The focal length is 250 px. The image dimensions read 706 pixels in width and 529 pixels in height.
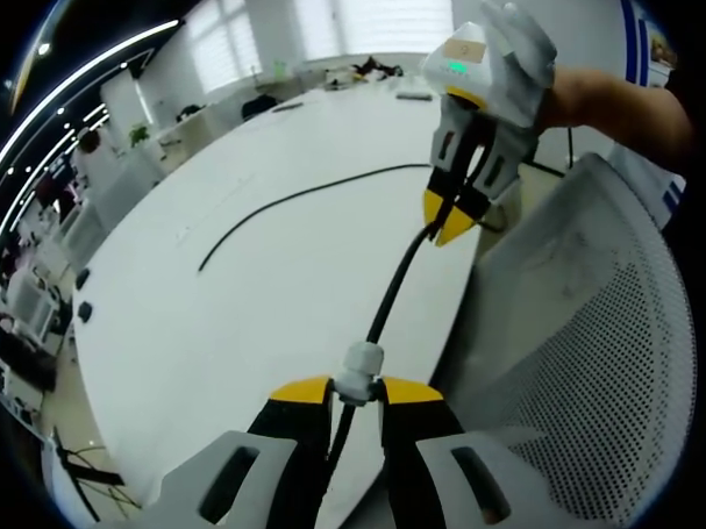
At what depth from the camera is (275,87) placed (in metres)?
1.95

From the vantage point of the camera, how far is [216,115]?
1241 mm

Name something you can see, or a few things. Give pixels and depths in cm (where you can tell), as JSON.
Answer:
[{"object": "white cable gland", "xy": [361, 371]}, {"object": "black cable", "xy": [399, 278]}, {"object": "bench", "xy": [247, 301], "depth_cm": 34.4}]

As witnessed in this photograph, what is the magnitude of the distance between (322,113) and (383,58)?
146.8cm

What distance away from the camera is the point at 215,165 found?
726 millimetres

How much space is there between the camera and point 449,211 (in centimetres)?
20.3

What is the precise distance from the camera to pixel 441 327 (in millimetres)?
282

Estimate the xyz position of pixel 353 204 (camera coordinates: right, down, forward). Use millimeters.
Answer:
(0, -113, 451)

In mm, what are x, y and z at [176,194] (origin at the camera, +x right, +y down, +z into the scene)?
(-594, -236, 651)

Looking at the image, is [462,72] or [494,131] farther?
[494,131]

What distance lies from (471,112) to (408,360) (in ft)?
0.84

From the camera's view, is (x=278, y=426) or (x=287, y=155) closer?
(x=278, y=426)

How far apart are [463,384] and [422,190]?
356 mm

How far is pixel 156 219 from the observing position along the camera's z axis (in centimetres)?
58.1

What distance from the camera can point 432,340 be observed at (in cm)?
27.4

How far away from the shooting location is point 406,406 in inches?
3.03

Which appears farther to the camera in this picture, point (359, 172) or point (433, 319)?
point (359, 172)

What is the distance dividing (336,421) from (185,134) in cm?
368.2
